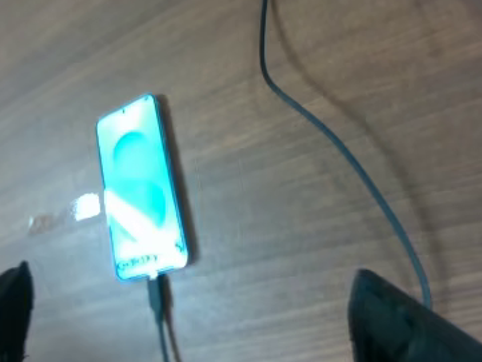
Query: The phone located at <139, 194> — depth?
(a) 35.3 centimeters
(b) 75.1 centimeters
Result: a
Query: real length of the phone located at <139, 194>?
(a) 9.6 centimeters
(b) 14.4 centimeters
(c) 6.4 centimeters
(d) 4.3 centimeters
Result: b
